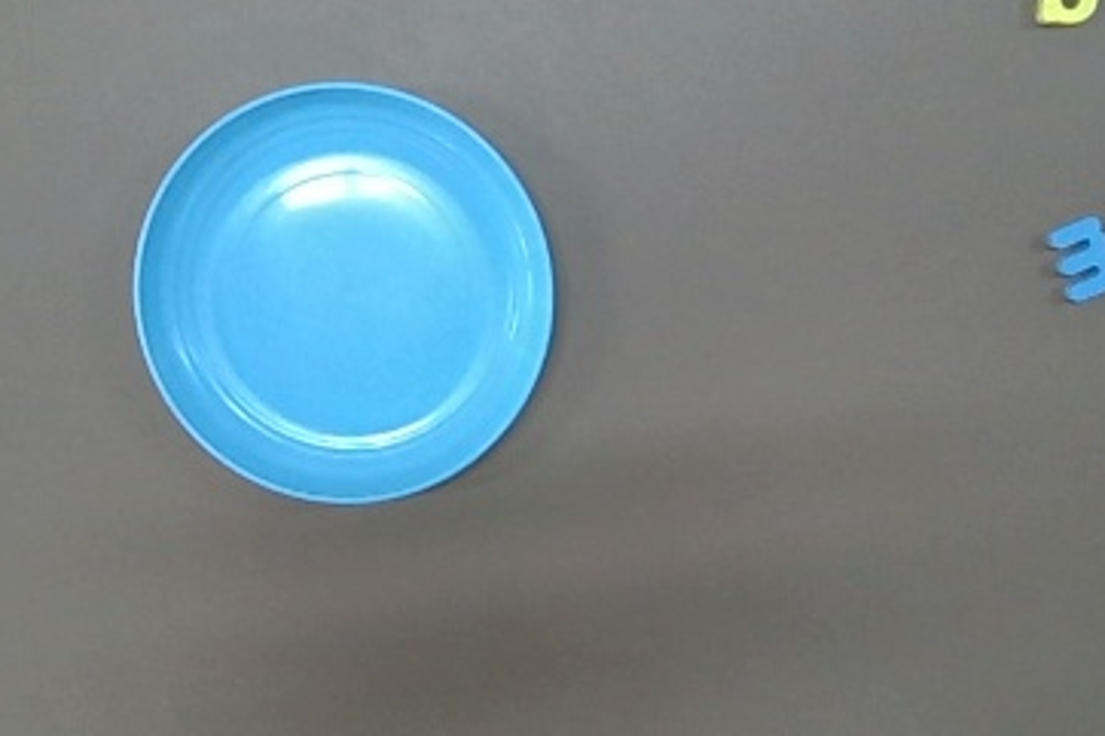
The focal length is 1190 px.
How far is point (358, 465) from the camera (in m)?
0.577
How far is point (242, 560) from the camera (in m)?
0.600
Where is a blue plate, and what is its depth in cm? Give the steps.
Position in the image: (343, 291)
Endpoints: (194, 144), (492, 442)
Size in pixels = √((492 - 194)² + (442 - 144)²) = 421 px
Real size ≈ 19.8 cm
Distance from the camera = focal length × real size / size in pixels = 1190 × 19.8 / 421 = 56.0 cm
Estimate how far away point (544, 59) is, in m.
0.558
